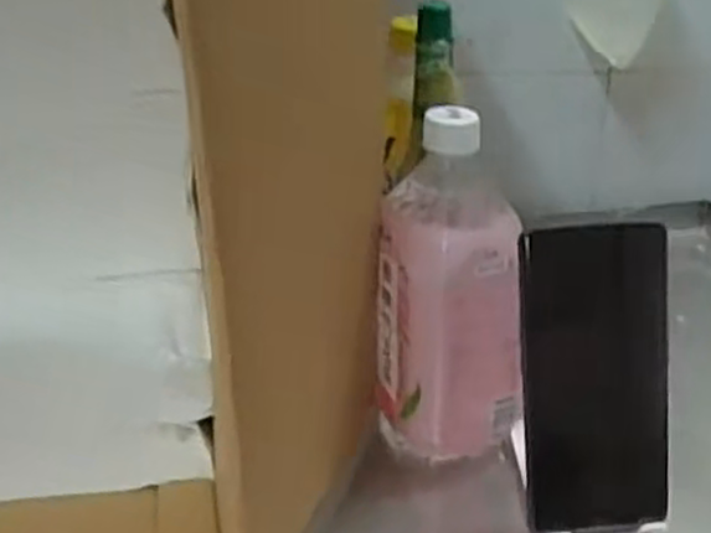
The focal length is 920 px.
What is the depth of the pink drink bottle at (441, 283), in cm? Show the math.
Edge pixels: (450, 106), (448, 459)
Actual size ≈ 20.6 cm
Size in the image = √((450 − 448)² + (459 − 106)²) = 353 px
Depth = focal length × actual size ÷ size in the image = 920 × 20.6 ÷ 353 = 53.7 cm
